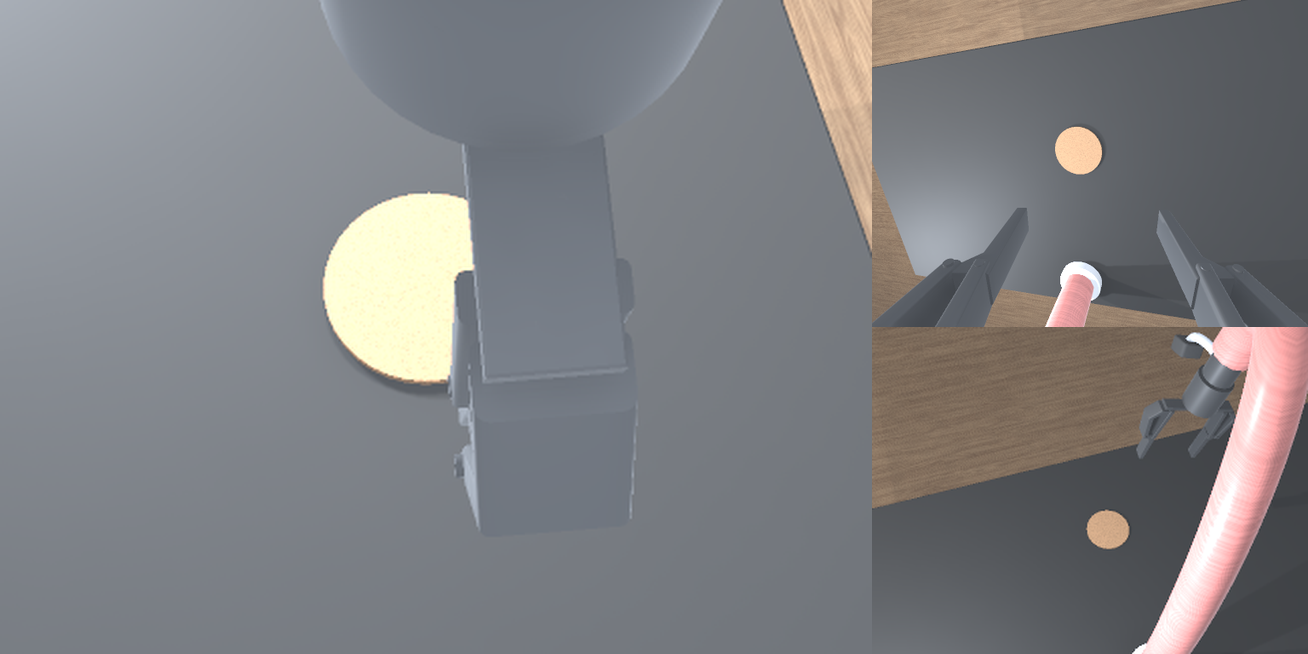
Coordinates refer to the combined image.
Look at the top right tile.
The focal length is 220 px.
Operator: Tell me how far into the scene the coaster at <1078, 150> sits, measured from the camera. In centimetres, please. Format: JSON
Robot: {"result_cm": 39.2}
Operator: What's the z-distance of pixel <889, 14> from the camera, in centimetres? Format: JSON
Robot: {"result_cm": 135.6}
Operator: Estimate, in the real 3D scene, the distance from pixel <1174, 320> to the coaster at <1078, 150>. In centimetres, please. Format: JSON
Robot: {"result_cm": 167.5}
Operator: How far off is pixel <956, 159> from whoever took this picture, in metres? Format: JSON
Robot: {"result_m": 0.473}
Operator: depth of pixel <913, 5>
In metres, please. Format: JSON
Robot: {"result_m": 1.301}
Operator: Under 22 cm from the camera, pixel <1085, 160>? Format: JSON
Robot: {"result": false}
